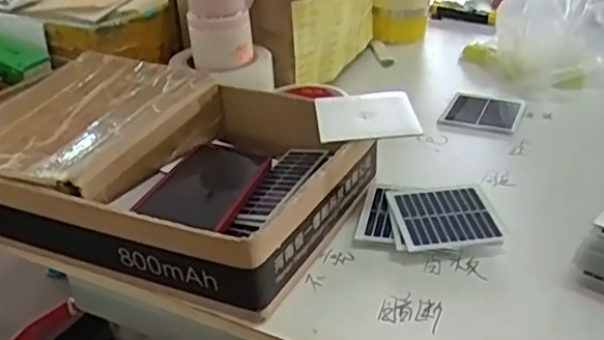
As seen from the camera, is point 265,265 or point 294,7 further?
point 294,7

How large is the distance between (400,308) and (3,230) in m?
0.35

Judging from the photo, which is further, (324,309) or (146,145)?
(146,145)

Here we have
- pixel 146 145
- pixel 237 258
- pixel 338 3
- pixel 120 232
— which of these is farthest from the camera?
pixel 338 3

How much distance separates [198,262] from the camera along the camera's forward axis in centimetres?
45.5

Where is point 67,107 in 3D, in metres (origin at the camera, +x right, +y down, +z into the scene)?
(-0.229, -0.061, 0.634)

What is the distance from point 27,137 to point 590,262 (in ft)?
1.65

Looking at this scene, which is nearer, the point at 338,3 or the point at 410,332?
the point at 410,332

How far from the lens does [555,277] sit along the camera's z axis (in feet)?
1.62

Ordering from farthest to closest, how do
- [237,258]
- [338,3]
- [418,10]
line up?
1. [418,10]
2. [338,3]
3. [237,258]

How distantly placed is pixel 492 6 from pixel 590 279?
29.16 inches

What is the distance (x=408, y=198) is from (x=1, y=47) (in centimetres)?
49.5

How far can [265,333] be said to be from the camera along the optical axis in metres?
0.46

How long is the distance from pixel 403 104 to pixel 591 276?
225mm

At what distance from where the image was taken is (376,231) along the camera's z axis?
54.7 centimetres

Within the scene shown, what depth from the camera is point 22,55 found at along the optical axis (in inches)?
29.08

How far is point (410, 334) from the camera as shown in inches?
17.50

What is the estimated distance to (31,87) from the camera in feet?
2.24

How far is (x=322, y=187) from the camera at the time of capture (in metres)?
0.50

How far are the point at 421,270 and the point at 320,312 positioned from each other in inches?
3.73

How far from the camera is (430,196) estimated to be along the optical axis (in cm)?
56.3

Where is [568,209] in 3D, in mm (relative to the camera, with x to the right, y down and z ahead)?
(309, 46, 709)

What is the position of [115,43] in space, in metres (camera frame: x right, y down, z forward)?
(-0.220, -0.150, 0.768)
